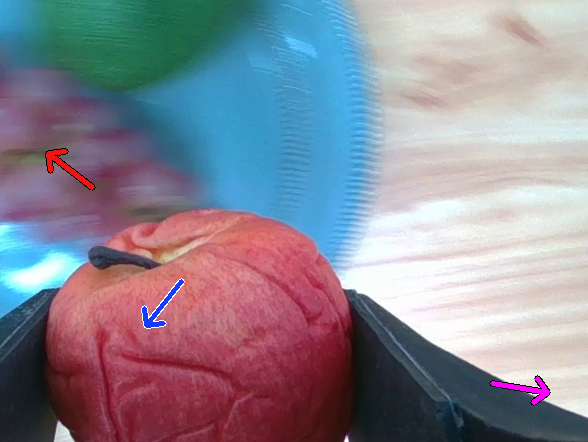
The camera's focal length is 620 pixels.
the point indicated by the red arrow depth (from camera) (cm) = 21.5
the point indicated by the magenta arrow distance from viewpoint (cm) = 28.2
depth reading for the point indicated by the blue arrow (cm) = 10.7
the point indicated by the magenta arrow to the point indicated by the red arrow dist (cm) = 23.0
